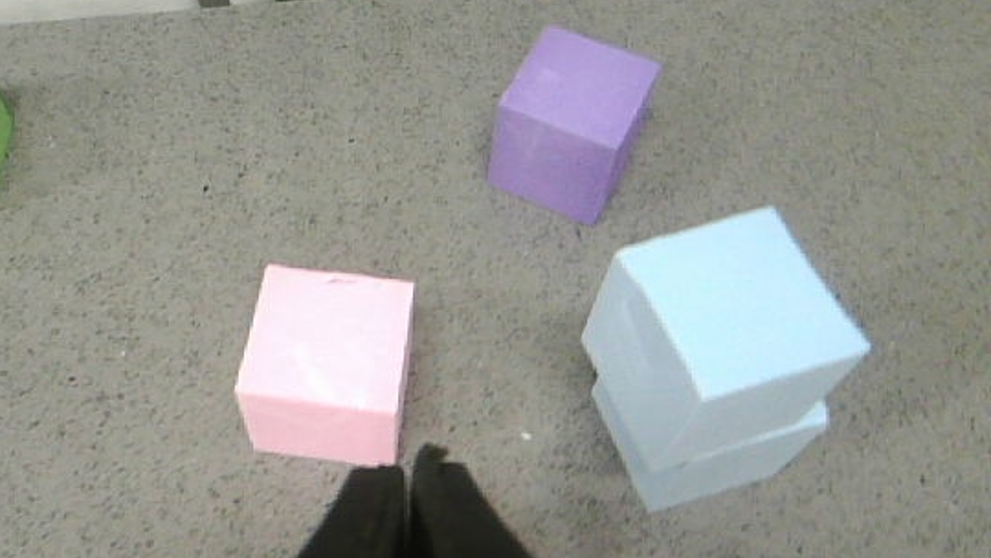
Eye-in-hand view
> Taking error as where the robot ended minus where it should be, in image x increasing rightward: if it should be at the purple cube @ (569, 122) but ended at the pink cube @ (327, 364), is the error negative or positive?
negative
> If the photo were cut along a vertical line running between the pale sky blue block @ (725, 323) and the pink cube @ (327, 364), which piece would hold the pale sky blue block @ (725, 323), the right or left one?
right
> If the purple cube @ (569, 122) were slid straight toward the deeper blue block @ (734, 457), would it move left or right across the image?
right
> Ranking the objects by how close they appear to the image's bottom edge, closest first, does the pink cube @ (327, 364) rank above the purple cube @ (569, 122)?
yes
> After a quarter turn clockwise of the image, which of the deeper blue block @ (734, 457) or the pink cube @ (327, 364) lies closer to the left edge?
the deeper blue block
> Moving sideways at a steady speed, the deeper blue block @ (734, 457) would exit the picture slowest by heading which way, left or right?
left
